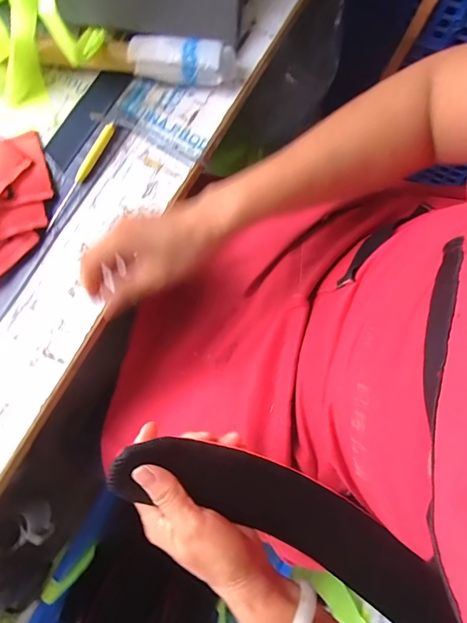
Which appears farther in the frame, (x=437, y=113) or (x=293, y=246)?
(x=293, y=246)

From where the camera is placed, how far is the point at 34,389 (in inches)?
15.24

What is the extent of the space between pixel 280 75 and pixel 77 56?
432mm

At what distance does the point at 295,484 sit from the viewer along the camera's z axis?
322mm

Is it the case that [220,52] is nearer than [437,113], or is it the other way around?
[437,113]

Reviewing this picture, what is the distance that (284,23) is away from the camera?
1.545 feet

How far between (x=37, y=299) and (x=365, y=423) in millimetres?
345

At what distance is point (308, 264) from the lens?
1.431 ft

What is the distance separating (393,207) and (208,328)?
256 mm

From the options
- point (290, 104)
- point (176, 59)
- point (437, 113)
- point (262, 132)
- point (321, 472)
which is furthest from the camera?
point (262, 132)

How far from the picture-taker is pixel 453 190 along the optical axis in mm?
400

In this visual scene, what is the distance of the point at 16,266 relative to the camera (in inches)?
15.90

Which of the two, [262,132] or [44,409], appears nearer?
[44,409]

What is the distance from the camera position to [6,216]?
39.1cm

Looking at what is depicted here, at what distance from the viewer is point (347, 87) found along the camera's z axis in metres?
0.74

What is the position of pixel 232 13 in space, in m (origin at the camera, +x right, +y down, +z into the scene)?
(-0.001, -0.343, 0.435)

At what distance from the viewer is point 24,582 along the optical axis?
0.85 metres

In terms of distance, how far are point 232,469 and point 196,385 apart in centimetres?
17.5

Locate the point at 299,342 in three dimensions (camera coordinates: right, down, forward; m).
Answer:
(0.068, 0.032, 0.388)

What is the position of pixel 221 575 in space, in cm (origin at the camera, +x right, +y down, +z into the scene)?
(-0.8, 18.8, 26.9)

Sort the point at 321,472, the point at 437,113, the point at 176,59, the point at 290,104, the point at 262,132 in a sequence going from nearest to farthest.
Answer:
the point at 437,113 < the point at 321,472 < the point at 176,59 < the point at 290,104 < the point at 262,132

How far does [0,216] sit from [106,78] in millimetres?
207

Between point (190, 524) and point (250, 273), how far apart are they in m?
0.29
